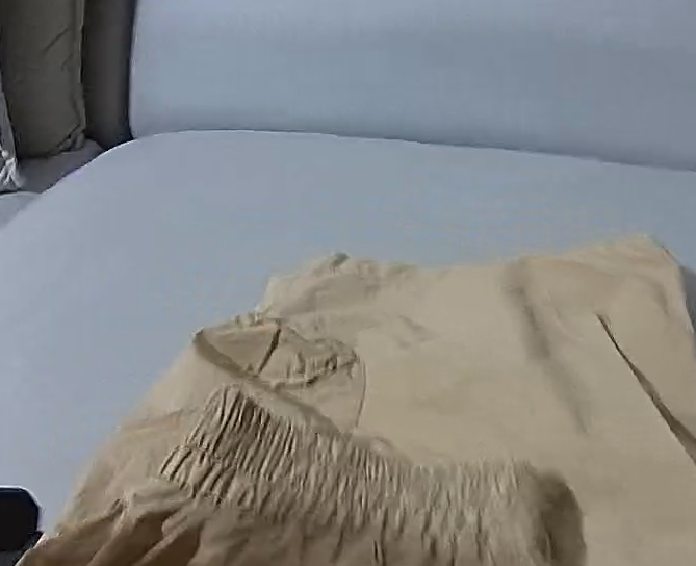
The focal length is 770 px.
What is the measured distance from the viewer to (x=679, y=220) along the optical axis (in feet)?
1.563

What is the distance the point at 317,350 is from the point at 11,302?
300 millimetres

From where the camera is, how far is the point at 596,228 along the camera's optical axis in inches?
19.10

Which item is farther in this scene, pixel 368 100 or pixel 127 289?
pixel 368 100

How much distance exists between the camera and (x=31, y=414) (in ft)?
1.407

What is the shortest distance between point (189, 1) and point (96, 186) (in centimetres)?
23.7

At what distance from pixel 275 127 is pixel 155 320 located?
0.338 metres

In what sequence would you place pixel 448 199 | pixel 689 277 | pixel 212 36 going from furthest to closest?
pixel 212 36
pixel 448 199
pixel 689 277

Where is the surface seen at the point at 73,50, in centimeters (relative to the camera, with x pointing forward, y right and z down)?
(83.9, -32.2, -28.3)

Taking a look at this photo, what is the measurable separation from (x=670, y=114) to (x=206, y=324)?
0.380 meters

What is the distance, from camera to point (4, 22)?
2.548 feet

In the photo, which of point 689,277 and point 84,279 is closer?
point 689,277

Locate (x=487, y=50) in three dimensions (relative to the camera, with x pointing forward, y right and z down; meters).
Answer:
(0.633, 0.111, -0.202)

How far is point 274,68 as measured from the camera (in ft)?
2.477

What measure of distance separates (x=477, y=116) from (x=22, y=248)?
0.404 meters

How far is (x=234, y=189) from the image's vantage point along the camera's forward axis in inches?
24.83

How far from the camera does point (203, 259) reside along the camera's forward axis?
53.7 centimetres

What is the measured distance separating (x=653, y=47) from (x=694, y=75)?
0.127 ft

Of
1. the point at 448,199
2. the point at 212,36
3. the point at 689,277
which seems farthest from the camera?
the point at 212,36

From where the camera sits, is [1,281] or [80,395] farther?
[1,281]

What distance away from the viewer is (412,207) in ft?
1.794

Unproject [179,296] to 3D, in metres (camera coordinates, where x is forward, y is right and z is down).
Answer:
(0.503, -0.111, 0.006)

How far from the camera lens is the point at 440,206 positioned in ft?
1.775
